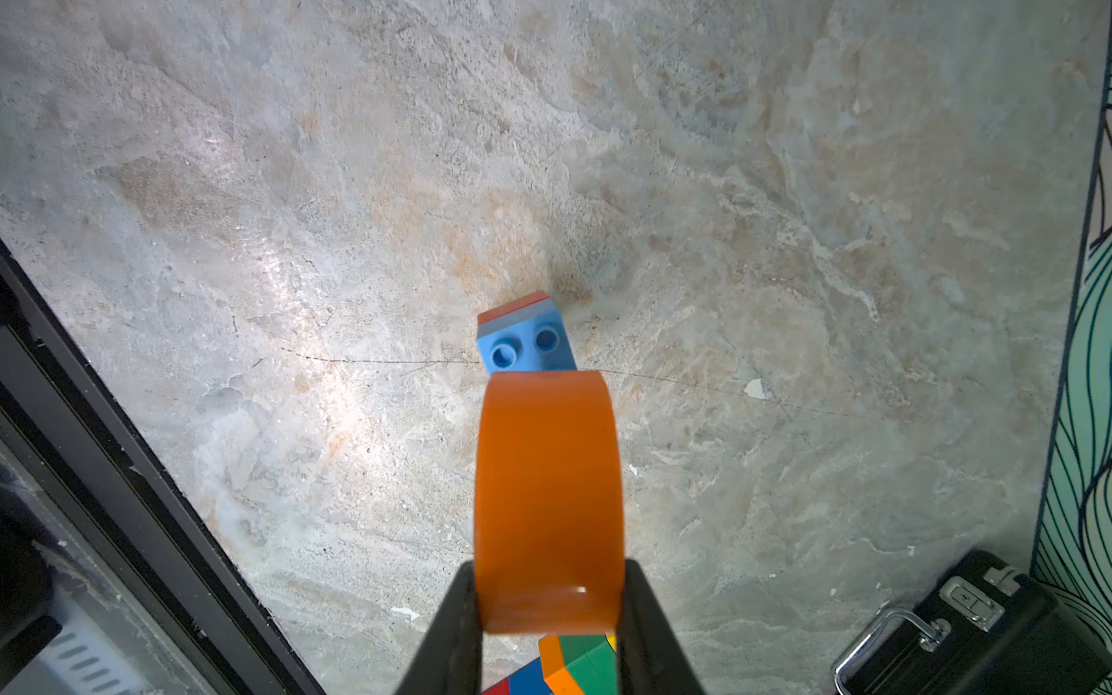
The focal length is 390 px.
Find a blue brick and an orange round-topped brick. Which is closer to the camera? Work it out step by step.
Blue brick: pixel (515, 339), depth ≈ 13.9 cm
Orange round-topped brick: pixel (550, 541), depth ≈ 7.8 cm
Compare the depths: 7.8 < 13.9
Answer: orange round-topped brick
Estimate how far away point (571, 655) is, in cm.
30.9
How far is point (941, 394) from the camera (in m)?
0.346
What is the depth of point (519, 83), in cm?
22.1
